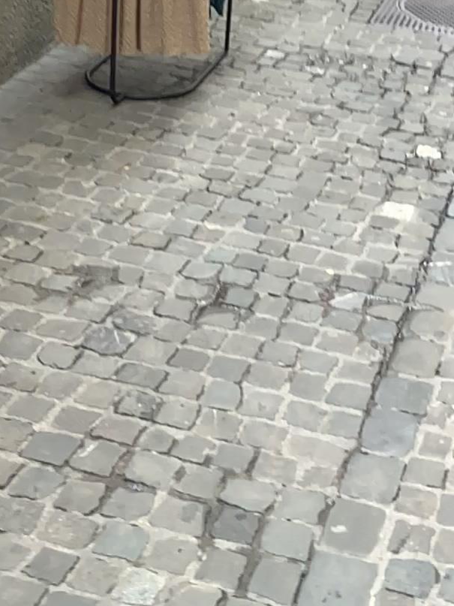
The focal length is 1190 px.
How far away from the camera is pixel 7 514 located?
244 centimetres

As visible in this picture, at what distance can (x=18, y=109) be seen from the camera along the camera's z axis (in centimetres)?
424

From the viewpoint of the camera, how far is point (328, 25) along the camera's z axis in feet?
15.8

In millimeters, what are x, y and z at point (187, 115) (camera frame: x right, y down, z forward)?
(-143, -660, 4194)

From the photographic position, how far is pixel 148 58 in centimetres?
425

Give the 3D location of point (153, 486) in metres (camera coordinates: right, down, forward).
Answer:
(-0.15, 0.37, 2.53)

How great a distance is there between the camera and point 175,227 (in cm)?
349

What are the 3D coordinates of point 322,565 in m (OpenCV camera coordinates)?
(0.18, 0.49, 2.35)

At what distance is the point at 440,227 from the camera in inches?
141

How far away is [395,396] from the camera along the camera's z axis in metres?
2.85

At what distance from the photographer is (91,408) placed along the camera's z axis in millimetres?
2748

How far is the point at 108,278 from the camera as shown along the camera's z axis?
3242mm
